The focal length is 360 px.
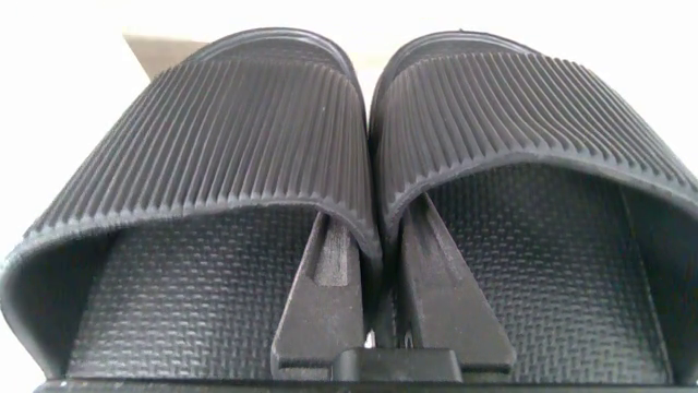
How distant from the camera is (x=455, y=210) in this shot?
118 millimetres

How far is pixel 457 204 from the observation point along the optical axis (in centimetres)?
11.9

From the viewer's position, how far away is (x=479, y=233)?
0.117m

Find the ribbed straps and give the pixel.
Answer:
(251,142)

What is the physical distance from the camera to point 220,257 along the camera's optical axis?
0.357 ft

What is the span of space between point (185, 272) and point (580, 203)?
0.425 ft

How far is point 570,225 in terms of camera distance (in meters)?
0.118

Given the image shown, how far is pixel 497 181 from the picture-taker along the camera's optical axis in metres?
0.121

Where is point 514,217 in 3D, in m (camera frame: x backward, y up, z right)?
(-0.120, -0.007, 0.056)

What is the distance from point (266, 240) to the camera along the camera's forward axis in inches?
4.42

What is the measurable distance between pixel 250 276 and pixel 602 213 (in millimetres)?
116

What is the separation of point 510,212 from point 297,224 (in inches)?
2.82

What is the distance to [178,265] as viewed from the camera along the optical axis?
0.104 meters

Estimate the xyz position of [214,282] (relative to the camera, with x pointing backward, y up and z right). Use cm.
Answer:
(-10.4, -2.5, -3.9)
